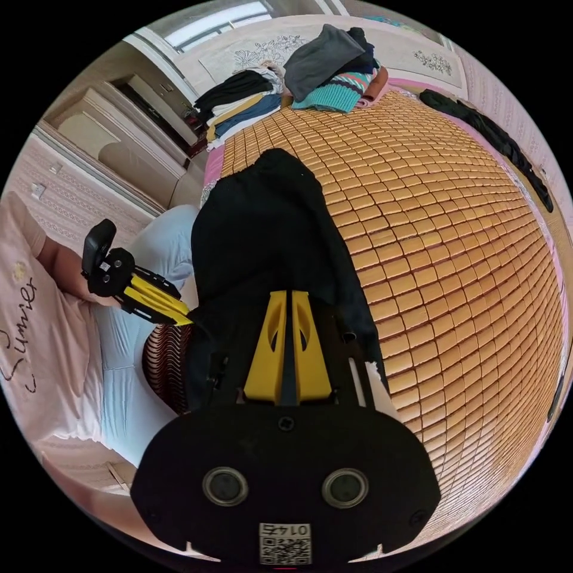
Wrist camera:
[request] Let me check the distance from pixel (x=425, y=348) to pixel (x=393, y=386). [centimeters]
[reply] ~7.1cm
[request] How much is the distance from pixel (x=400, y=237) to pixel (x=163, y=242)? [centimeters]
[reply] ~52.8cm
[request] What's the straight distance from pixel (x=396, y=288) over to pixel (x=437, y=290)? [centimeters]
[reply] ~7.2cm
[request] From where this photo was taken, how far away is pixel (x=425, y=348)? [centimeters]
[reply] ~18.3cm
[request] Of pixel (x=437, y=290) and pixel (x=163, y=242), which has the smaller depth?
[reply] Pixel (x=437, y=290)
